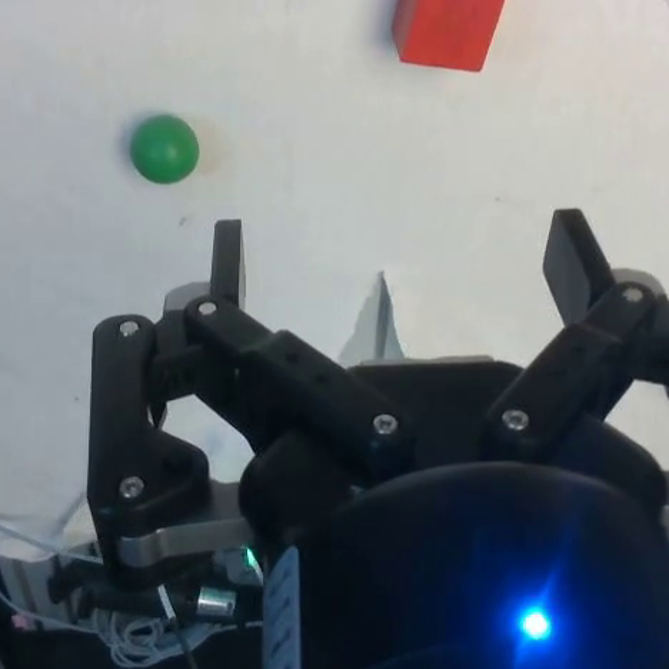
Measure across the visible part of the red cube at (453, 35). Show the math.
True size ≈ 5.8 cm
Opposite edges: (393, 35), (492, 35)
Apparent size = 492 - 393 = 99 px
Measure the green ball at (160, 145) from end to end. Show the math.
True size ≈ 4.2 cm
Opposite edges: (140, 125), (188, 173)
Apparent size = √((188 - 140)² + (173 - 125)²) = 68 px
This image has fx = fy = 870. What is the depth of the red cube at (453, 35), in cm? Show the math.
Depth = focal length · true size / apparent size = 870 · 5.8 / 99 = 51.0 cm
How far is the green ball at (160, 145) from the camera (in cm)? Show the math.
Depth = focal length · true size / apparent size = 870 · 4.2 / 68 = 53.7 cm
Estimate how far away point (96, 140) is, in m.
0.59
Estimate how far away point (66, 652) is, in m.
1.01
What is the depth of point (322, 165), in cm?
60.5
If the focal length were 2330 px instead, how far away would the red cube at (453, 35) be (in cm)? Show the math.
Depth = focal length · true size / apparent size = 2330 · 5.8 / 99 = 136.5 cm
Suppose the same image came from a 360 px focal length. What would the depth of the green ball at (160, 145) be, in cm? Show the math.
Depth = focal length · true size / apparent size = 360 · 4.2 / 68 = 22.2 cm
